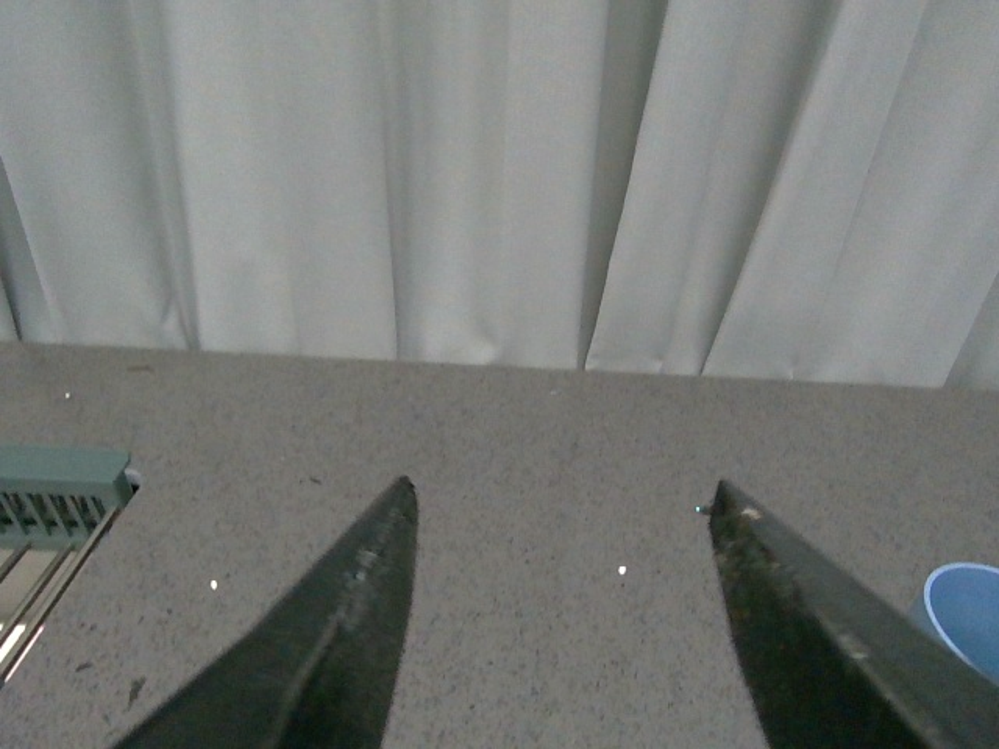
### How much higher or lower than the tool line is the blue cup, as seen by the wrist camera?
20.2 centimeters down

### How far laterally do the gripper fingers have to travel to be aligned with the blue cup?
23.4 centimeters to the right

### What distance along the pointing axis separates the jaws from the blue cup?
14.6 centimeters

